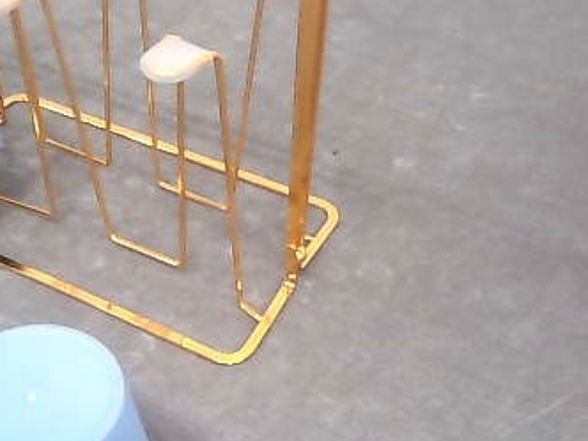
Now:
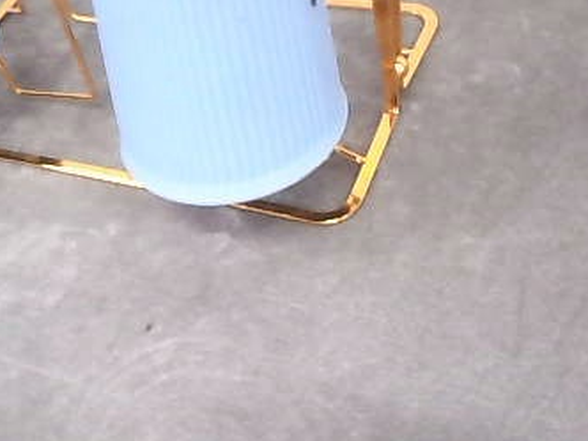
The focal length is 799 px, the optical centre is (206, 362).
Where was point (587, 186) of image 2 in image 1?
[421, 377]
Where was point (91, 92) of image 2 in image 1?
[50, 209]
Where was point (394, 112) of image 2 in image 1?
[290, 285]
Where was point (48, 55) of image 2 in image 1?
[18, 167]
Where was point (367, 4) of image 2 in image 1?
[285, 191]
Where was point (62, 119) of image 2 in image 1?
[21, 225]
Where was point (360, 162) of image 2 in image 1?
[258, 319]
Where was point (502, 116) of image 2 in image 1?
[371, 306]
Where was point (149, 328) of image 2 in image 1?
hidden
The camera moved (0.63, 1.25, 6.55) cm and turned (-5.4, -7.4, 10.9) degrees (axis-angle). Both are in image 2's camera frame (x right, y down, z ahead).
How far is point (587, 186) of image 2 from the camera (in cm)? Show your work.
Same point in image 1: (421, 377)
Lens distortion: small
Corrected for the turn = (421, 377) rotated by (5.4, 7.4, -10.9) degrees = (529, 248)
Shift in y = 248 - 186 = 62 px
Pixels from centre = 248 - 362 = -114 px
Depth = (focal length · move down - pixels from centre · move ahead) / shift = (799 · 1.25 - (-114) · 6.55) / 62 = (998.75 - (-746.7)) / 62 = 1745.45 / 62 = 28.2 cm
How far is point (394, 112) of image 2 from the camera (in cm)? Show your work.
Same point in image 1: (290, 285)
Lens distortion: small
Corrected for the turn = (290, 285) rotated by (5.4, 7.4, -10.9) degrees = (374, 181)
Shift in y = 181 - 112 = 69 px
Pixels from centre = 181 - 362 = -181 px
Depth = (focal length · move down - pixels from centre · move ahead) / shift = (799 · 1.25 - (-181) · 6.55) / 69 = (998.75 - (-1185.55)) / 69 = 2184.3 / 69 = 31.7 cm
